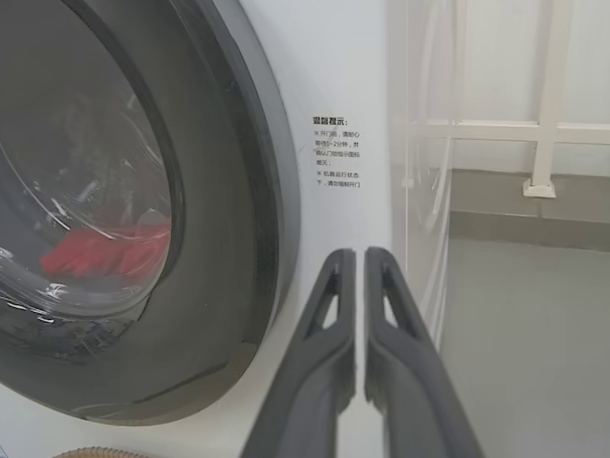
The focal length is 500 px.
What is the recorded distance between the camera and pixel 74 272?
1.635ft

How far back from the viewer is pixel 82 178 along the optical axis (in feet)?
1.662

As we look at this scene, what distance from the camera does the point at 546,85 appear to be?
93.5 cm

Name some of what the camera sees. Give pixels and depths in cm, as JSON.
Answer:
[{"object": "pale railing", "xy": [555, 20], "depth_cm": 87.1}]

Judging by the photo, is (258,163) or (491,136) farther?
(491,136)

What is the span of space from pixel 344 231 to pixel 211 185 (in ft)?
0.293

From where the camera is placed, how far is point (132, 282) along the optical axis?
1.516 feet

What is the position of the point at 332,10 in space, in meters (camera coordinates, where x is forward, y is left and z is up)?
(0.256, -0.014, 0.119)

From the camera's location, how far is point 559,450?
0.614m

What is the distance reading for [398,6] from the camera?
0.263 metres

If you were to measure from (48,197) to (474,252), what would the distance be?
78.5 centimetres

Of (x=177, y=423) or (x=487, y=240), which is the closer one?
(x=177, y=423)

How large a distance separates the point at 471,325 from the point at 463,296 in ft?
0.254

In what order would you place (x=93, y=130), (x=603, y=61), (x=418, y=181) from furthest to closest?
(x=603, y=61) > (x=93, y=130) > (x=418, y=181)

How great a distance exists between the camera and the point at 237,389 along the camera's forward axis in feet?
1.440

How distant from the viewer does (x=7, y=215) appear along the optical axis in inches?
20.44

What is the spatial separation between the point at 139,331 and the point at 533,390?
1.835ft

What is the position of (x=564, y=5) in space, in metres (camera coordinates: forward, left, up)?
(0.853, -0.491, 0.422)
